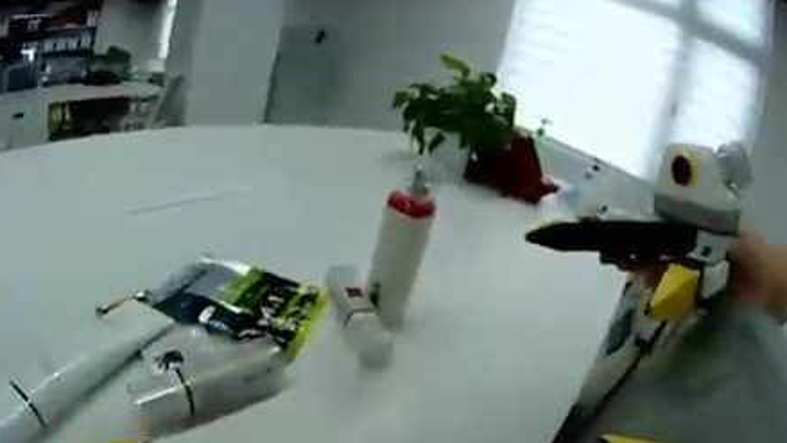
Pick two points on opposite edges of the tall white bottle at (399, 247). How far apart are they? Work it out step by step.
True span ≈ 4.5 cm
Opposite edges: (377, 242), (424, 254)
Apparent span = √((424 - 377)² + (254 - 242)²) = 49 px
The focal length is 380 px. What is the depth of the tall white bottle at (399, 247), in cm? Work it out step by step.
Distance from the camera = focal length × true span / apparent span = 380 × 4.5 / 49 = 34.9 cm
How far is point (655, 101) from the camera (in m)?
1.691
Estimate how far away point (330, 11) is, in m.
2.958
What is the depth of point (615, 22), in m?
1.673
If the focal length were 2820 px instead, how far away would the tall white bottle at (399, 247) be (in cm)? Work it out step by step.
Distance from the camera = focal length × true span / apparent span = 2820 × 4.5 / 49 = 259.0 cm
